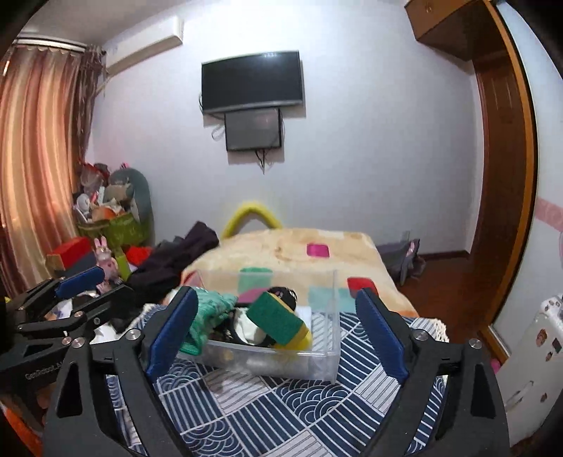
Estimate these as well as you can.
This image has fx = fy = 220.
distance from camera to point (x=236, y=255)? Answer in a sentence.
The camera sees point (x=236, y=255) at a depth of 28.4 in.

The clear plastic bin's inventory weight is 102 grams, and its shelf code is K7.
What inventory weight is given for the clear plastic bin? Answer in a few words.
102 grams

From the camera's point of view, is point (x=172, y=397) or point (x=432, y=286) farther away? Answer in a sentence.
Looking at point (x=432, y=286) and point (x=172, y=397), the one further back is point (x=432, y=286).

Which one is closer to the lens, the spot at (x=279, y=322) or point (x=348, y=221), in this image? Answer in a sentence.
In this photo, of the spot at (x=279, y=322) and point (x=348, y=221), the one closer to the camera is the spot at (x=279, y=322).

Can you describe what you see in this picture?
Between two black gripper arms, a clear plastic bin of assorted items sits on a blue and white patterned cloth in a room with curtains, wall-mounted screens and an arched wooden doorway.

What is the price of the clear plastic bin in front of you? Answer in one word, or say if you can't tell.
Unknown

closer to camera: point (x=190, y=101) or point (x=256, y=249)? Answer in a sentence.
In the depth comparison of point (x=190, y=101) and point (x=256, y=249), the closer one is point (x=256, y=249).

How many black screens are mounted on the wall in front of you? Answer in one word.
Two

